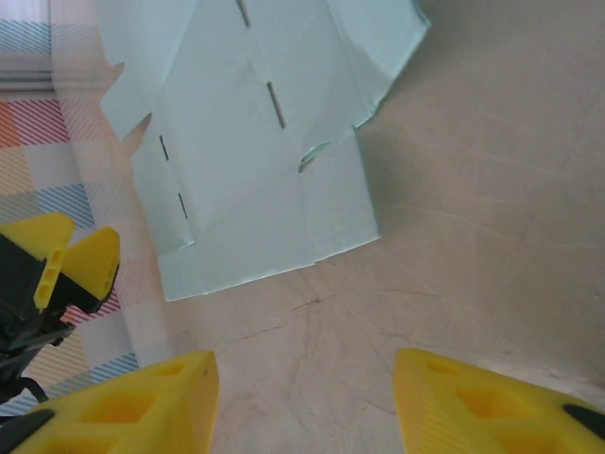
Pixel (x=360, y=200) has a depth from the camera of 0.130 m.
Between pixel (x=174, y=283) and pixel (x=62, y=403), the one more in the foreground is pixel (x=62, y=403).
Of pixel (x=169, y=241) and pixel (x=280, y=193), the one with the larger depth is pixel (x=169, y=241).
Pixel (x=548, y=193) is at a depth of 0.083 m.
